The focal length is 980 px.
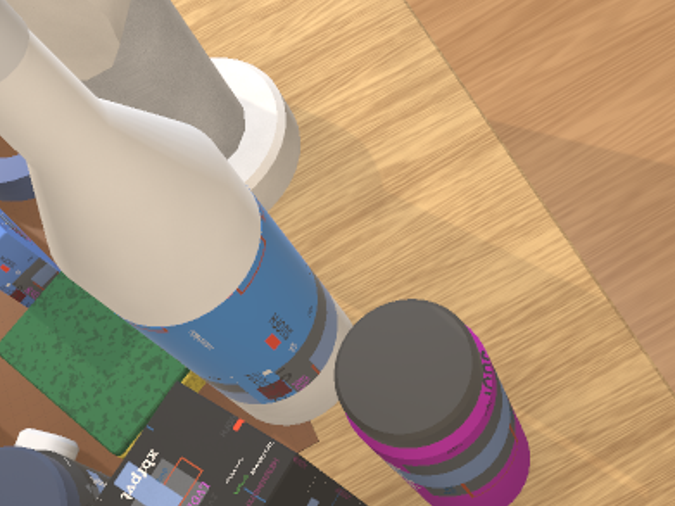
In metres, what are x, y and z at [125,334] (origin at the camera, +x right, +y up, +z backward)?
(-0.116, -0.045, -0.553)

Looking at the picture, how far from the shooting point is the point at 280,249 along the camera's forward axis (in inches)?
16.96

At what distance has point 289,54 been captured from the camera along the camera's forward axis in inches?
25.32

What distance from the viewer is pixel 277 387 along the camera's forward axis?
0.481 meters

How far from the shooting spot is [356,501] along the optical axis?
1.245 ft

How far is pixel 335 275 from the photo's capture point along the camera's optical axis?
56.4 centimetres

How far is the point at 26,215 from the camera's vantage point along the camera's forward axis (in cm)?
64.6

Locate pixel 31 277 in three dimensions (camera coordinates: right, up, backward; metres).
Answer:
(-0.175, -0.014, -0.582)

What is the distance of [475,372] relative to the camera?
35.7cm

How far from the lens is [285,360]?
46.3cm

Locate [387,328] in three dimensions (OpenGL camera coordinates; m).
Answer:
(0.019, -0.029, -0.373)

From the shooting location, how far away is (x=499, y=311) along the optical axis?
0.525 meters
